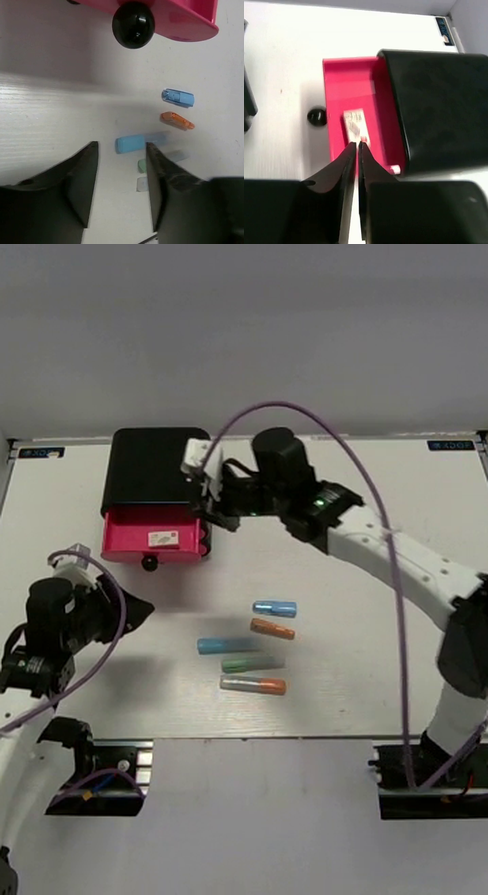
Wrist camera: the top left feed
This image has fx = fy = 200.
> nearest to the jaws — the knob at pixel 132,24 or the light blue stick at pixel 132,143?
knob
